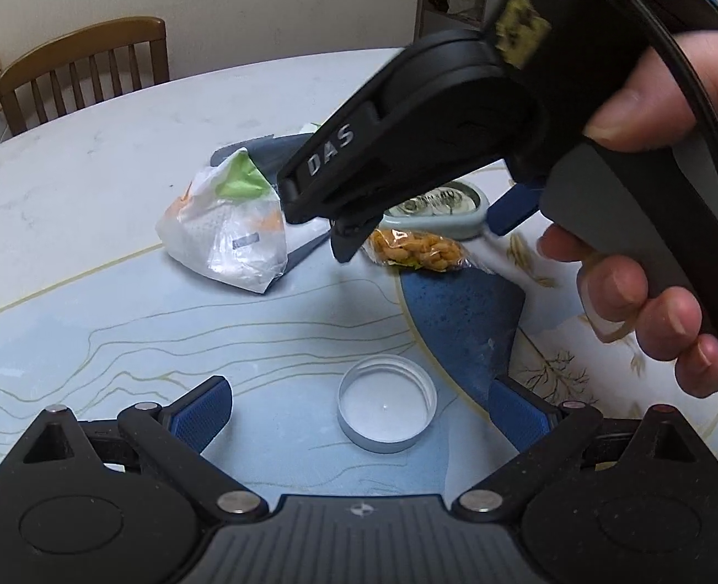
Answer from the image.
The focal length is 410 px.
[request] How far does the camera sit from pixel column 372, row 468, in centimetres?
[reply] Roughly 15.3 cm.
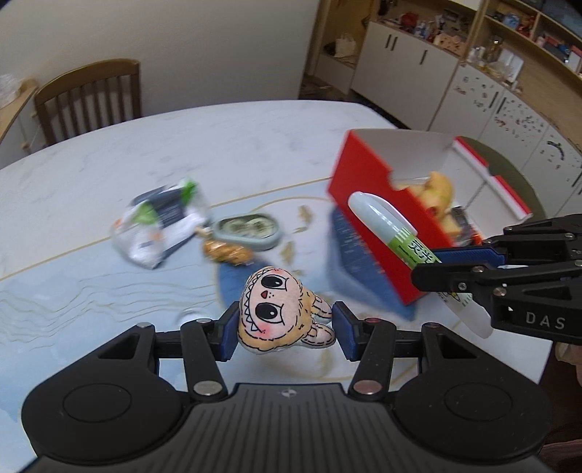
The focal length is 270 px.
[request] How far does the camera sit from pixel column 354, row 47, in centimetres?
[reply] Roughly 227.2 cm.
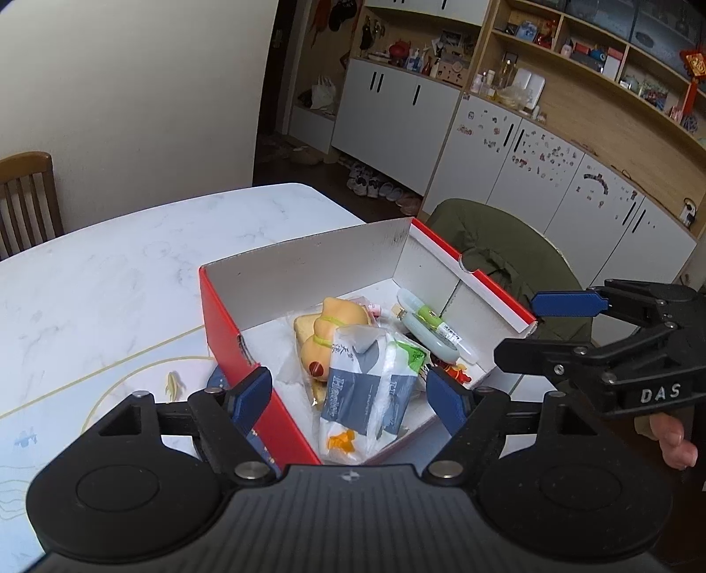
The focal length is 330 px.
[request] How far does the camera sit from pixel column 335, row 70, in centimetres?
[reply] Roughly 233.4 cm.
